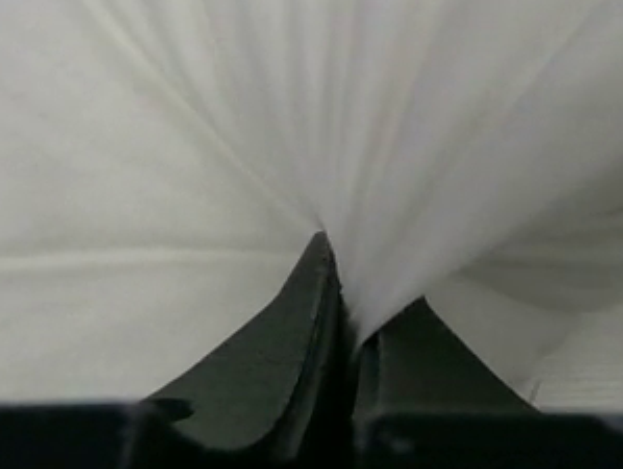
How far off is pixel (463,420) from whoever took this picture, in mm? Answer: 33mm
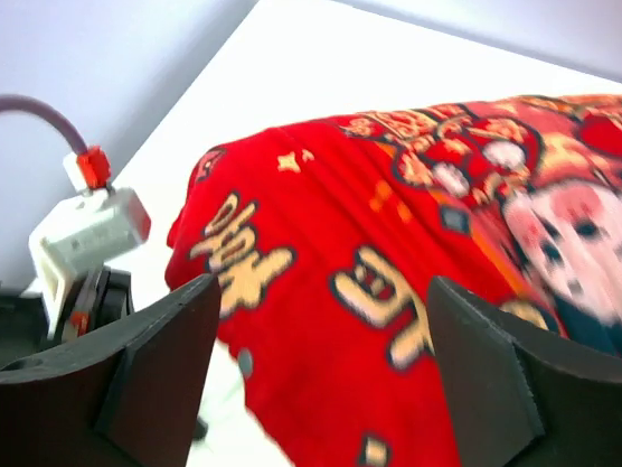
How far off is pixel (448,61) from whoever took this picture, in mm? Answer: 633mm
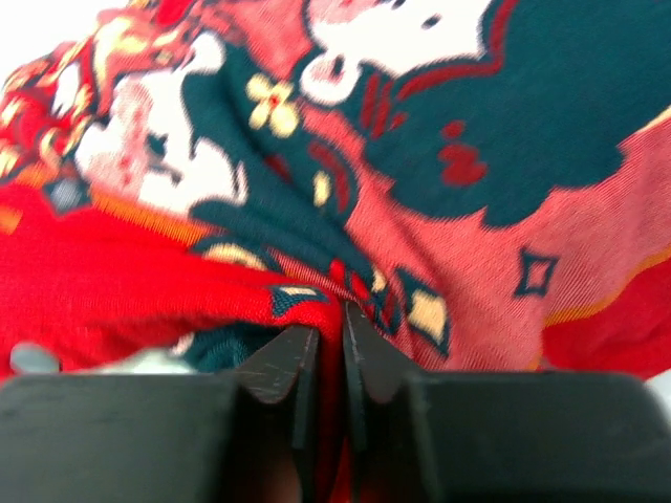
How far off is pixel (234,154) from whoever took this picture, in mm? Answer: 162mm
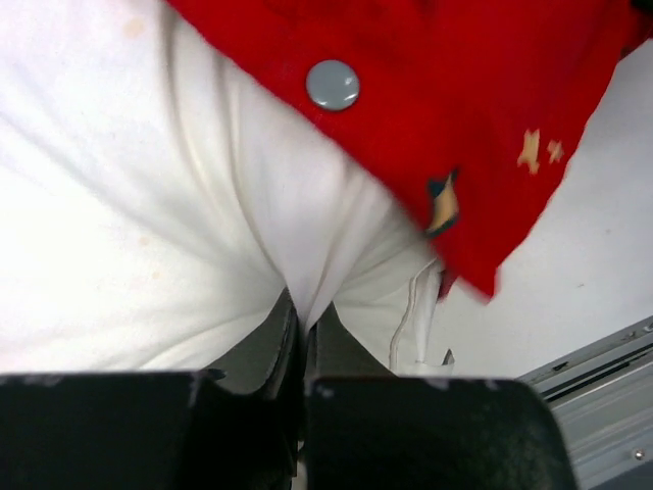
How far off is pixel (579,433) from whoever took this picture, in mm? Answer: 378mm
